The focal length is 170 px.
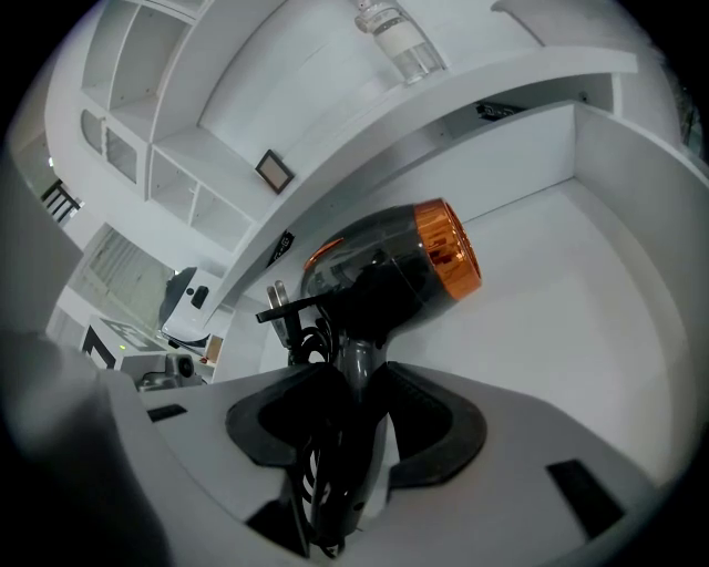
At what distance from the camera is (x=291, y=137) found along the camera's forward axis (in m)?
0.48

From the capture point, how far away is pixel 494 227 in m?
0.13

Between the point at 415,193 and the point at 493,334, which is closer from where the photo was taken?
the point at 493,334

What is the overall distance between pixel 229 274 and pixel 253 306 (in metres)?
0.17

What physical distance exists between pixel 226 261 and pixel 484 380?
1.48 m

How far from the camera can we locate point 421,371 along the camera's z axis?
0.09 metres

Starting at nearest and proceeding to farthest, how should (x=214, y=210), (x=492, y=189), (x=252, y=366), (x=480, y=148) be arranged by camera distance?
(x=480, y=148) → (x=492, y=189) → (x=252, y=366) → (x=214, y=210)

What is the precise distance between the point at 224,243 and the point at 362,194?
780 millimetres

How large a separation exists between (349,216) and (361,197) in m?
0.02

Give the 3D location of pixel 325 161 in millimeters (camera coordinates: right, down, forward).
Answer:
(-18, -67, 81)

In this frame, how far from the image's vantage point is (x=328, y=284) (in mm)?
105

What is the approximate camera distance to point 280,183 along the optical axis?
59.8cm

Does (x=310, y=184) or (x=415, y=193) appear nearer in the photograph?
(x=310, y=184)

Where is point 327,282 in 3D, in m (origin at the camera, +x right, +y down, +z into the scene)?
(-0.019, 0.001, 0.106)

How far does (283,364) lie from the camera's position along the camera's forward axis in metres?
0.24

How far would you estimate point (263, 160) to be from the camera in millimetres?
533

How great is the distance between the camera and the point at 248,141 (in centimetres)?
47.6
